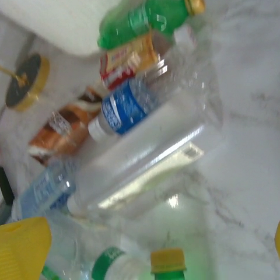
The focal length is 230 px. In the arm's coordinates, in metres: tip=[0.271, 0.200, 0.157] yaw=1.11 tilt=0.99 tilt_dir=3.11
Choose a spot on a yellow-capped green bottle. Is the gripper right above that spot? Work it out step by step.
Yellow-capped green bottle: at (167, 262)
Spot straight below the gripper: (250, 240)
Error right in the image ≈ -0.061 m
Error up in the image ≈ -0.017 m
Image right, in the arm's axes = (cos(yaw), sin(yaw)) = (cos(1.11), sin(1.11)) = (0.445, 0.896)
Image up, in the arm's axes = (-sin(yaw), cos(yaw)) = (-0.896, 0.445)
Move = error right × image right + error up × image up = -0.061 × (0.445, 0.896) + (-0.017) × (-0.896, 0.445) = (-0.012, -0.062) m
Goal = tip + move = (0.271, 0.200) + (-0.012, -0.062) = (0.259, 0.138) m
Distance to move = √((-0.012)² + (-0.062)²) = 0.063 m
Lined up (within 0.02 m)? 0.063 ≥ 0.02, so no
